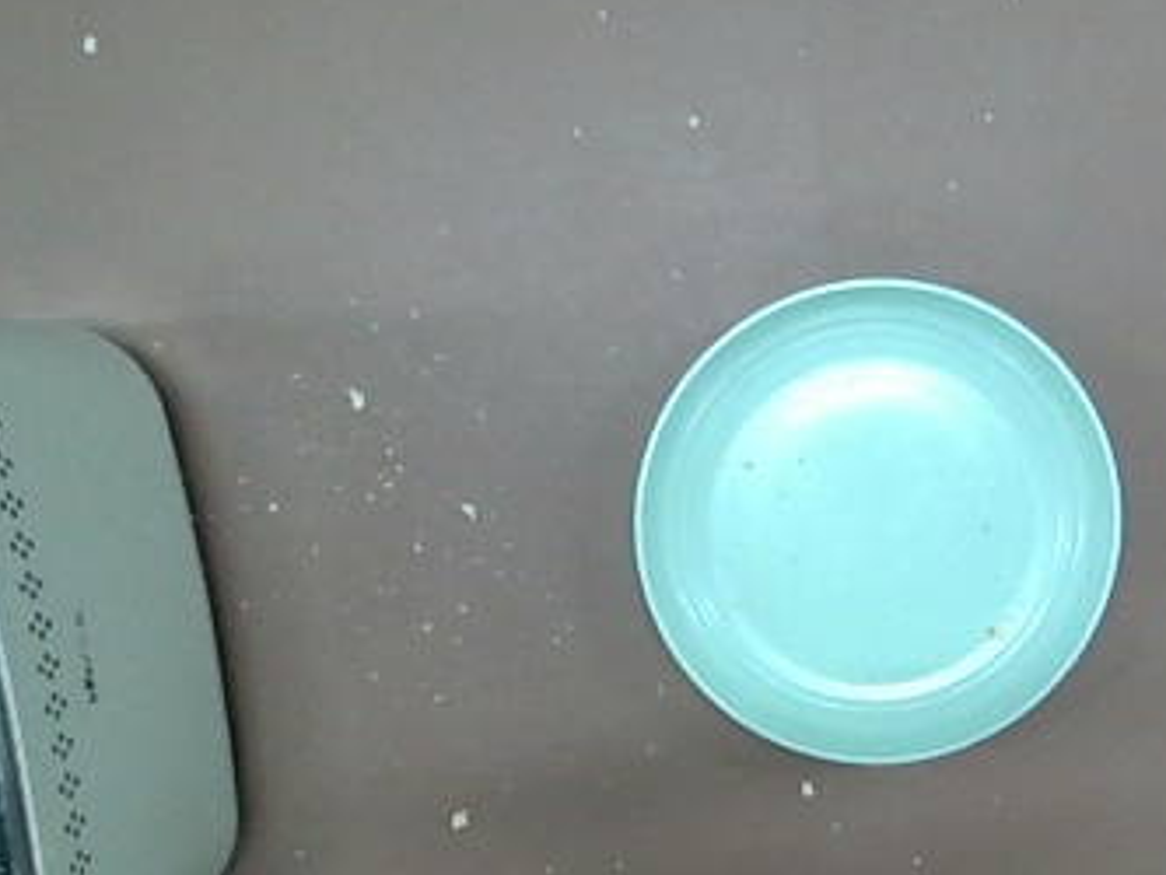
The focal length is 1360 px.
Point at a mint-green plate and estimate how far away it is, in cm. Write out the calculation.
Position in the image: (877, 484)
Edge pixels: (635, 521), (1118, 521)
Size in the image = 1118 - 635 = 483 px
Physical size: about 19.9 cm
Distance from the camera = focal length * physical size / size in the image = 1360 * 19.9 / 483 = 56.0 cm
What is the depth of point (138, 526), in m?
0.512
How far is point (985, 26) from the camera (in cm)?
55.5
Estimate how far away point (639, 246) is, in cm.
56.4
